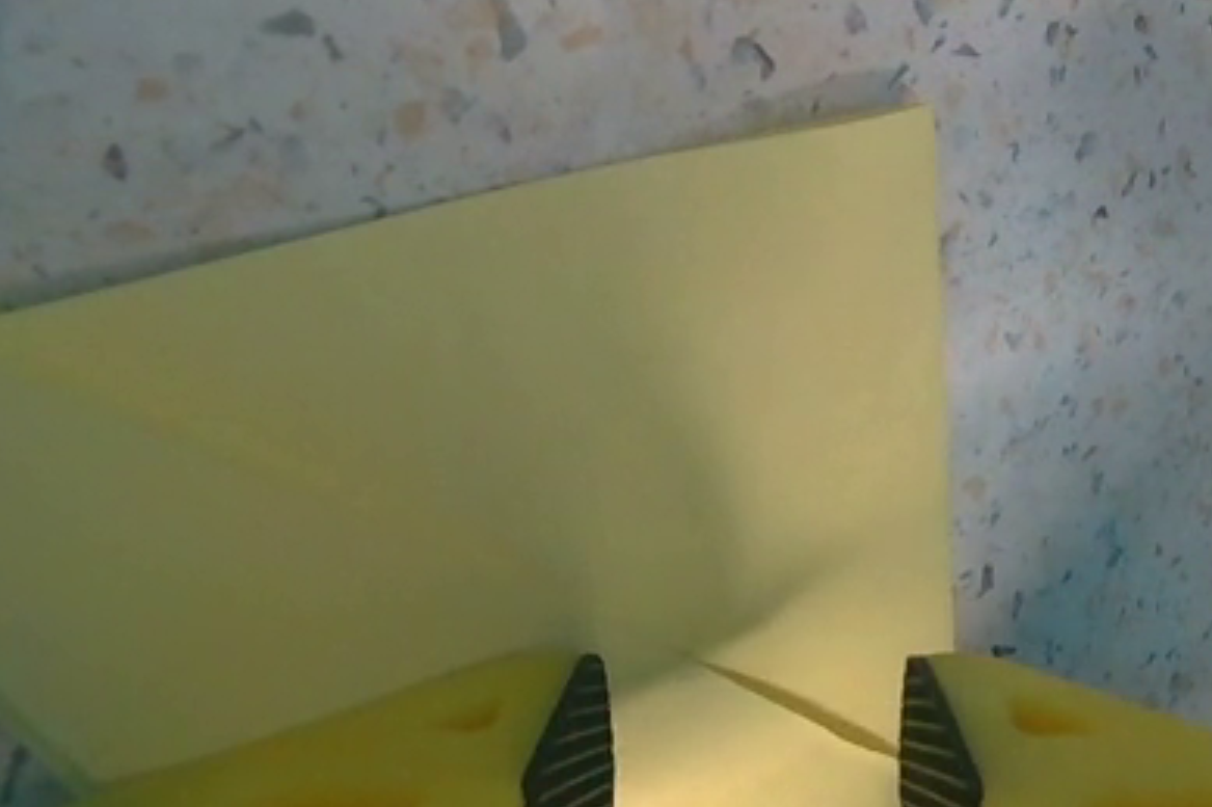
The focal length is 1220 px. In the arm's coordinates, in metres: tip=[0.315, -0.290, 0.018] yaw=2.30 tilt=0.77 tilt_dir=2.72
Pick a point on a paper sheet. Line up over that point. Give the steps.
Paper sheet: at (518, 425)
Where the gripper would land: (680, 664)
Error right in the image: about -0.014 m
Error up in the image: about 0.025 m
Image right, in the arm's axes = (cos(yaw), sin(yaw)) = (cos(2.30), sin(2.30)) = (-0.666, 0.746)
Image up, in the arm's axes = (-sin(yaw), cos(yaw)) = (-0.746, -0.666)
Move = error right * image right + error up * image up = -0.014 * (-0.666, 0.746) + 0.025 * (-0.746, -0.666) = (-0.009, -0.027) m
Goal = tip + move = (0.315, -0.290) + (-0.009, -0.027) = (0.306, -0.317) m
Length of the move = sqrt((-0.009)^2 + (-0.027)^2) = 0.028 m
Lined up to begin with (within 0.02 m)? 0.028 >= 0.02, so no
